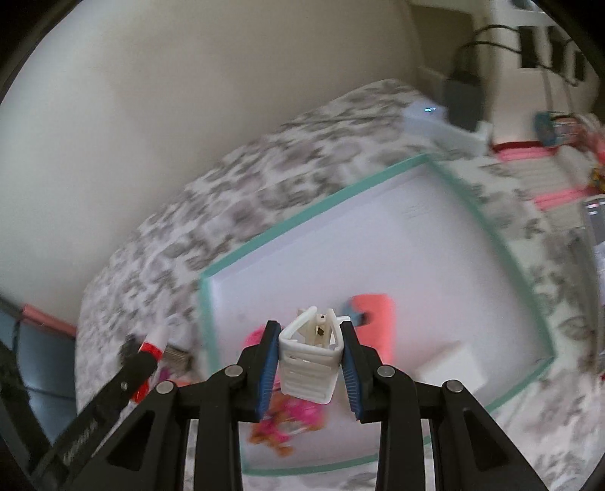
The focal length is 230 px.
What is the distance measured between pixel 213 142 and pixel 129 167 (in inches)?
8.83

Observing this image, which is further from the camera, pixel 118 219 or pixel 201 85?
pixel 118 219

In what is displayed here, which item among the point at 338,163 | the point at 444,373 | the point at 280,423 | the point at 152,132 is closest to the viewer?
the point at 444,373

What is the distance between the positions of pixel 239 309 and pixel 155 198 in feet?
1.461

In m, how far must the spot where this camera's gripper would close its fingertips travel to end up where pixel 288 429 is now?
0.093

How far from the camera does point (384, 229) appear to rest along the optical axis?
217 millimetres

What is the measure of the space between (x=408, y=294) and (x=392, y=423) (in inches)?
5.88

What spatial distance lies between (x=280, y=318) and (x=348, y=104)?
36.4 centimetres

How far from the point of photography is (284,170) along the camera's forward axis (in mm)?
317

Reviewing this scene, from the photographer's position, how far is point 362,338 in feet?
0.550

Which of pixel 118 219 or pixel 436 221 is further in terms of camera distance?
pixel 118 219

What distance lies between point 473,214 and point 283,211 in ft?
0.708

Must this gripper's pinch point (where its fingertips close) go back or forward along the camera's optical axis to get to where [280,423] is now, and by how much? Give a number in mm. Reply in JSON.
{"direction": "forward", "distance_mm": 24}

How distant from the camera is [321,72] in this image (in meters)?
0.337

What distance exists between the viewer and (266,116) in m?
0.400

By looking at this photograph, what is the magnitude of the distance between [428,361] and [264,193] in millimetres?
272

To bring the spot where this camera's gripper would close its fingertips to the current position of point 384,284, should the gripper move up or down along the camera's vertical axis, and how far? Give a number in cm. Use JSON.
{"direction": "up", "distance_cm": 2.0}

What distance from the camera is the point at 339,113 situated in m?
0.328

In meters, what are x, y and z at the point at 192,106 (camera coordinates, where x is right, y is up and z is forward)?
(-0.227, 0.319, 0.342)

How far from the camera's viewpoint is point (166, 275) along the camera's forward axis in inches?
13.69

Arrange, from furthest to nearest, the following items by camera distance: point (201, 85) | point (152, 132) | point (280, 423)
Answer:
1. point (152, 132)
2. point (201, 85)
3. point (280, 423)

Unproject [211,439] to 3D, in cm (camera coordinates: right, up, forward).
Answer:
(-2.5, -4.5, 4.5)

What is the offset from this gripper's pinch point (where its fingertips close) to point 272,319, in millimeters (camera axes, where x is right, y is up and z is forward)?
(-36, -17, 101)

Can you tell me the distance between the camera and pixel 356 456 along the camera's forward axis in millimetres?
145

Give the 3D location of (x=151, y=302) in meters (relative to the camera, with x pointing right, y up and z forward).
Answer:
(-0.274, -0.065, 0.343)

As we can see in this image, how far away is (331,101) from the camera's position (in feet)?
1.162

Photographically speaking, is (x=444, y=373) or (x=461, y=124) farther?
(x=461, y=124)
